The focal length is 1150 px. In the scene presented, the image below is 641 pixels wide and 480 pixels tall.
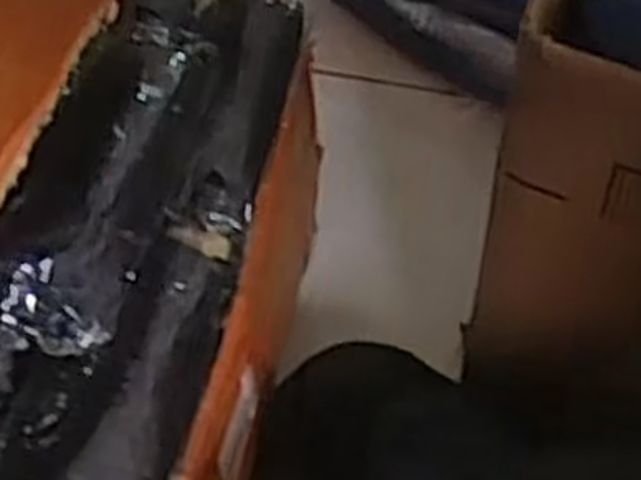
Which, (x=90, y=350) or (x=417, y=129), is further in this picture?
(x=417, y=129)

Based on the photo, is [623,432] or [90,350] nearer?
[90,350]

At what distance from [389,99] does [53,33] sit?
0.511 metres

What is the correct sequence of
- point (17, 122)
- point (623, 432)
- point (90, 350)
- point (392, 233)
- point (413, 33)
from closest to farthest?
1. point (17, 122)
2. point (90, 350)
3. point (623, 432)
4. point (392, 233)
5. point (413, 33)

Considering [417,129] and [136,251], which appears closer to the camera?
[136,251]

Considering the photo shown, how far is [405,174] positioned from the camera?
0.877 metres

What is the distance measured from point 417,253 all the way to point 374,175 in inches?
2.95

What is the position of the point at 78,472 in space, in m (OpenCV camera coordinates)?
(-0.096, 0.093, 0.471)

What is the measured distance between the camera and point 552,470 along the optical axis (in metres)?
0.547

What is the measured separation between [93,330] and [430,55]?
515 millimetres

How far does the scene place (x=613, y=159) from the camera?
483mm

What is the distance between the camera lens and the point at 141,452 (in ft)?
1.598

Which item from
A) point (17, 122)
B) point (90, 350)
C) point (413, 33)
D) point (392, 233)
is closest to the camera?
point (17, 122)

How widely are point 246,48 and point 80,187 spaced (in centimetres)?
16.2

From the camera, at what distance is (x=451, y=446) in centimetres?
55.2

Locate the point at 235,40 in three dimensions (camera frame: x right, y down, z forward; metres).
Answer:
(-0.046, -0.109, 0.635)

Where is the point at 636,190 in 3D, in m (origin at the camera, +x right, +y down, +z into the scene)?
(0.138, -0.022, 0.492)

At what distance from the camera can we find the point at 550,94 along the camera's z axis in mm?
469

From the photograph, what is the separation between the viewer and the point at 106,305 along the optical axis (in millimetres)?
507

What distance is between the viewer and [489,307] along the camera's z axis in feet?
1.897

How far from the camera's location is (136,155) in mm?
551

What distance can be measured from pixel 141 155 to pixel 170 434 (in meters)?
0.136

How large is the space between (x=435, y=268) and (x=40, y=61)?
17.20 inches
